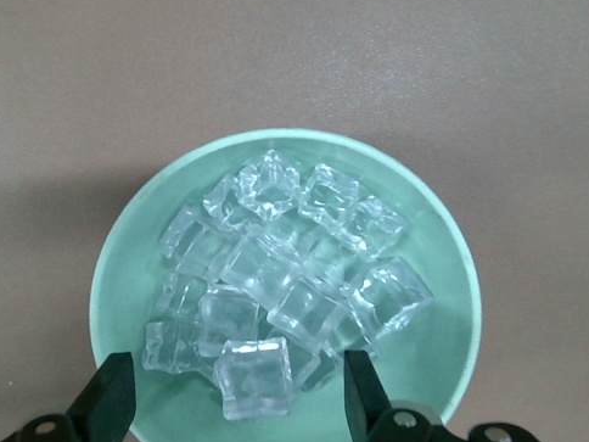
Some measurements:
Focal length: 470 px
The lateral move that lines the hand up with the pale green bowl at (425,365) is 6.9 centimeters to the right.
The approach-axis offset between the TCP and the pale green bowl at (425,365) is 0.9 centimeters.
